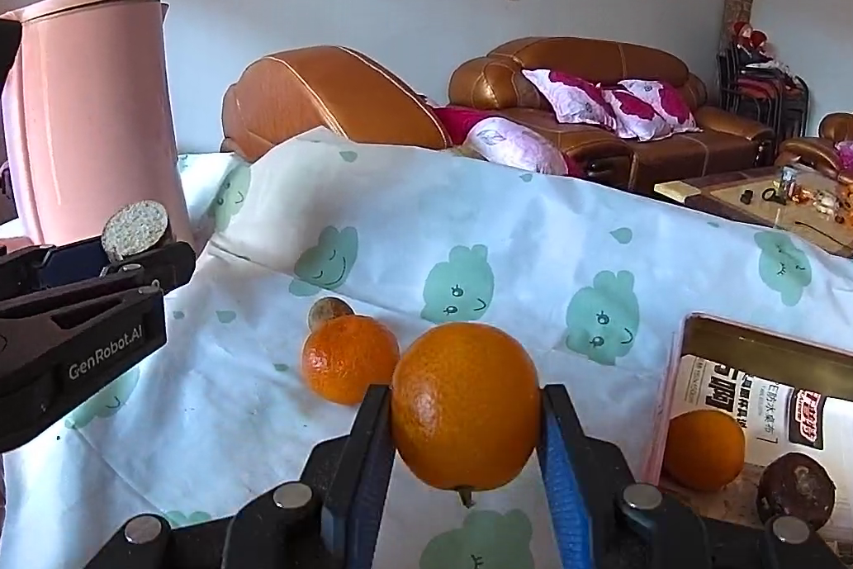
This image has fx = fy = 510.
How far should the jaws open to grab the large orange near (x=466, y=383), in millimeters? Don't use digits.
Thirty-two millimetres.
